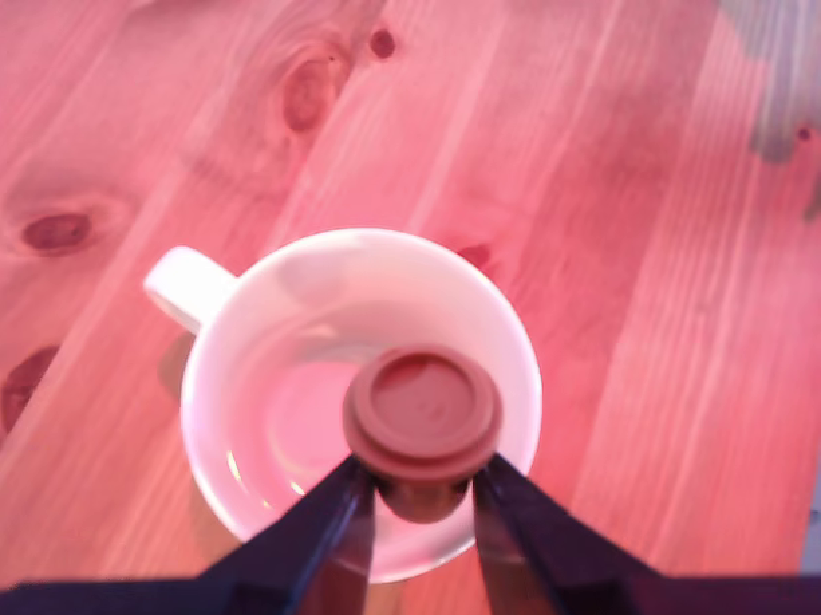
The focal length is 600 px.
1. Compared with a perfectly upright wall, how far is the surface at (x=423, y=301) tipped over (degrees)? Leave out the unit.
12
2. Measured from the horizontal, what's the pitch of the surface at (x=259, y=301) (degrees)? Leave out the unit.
71
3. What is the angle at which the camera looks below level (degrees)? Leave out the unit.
72
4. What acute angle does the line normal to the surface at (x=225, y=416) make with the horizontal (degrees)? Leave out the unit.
10
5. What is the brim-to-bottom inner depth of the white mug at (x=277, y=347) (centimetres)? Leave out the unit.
7.3
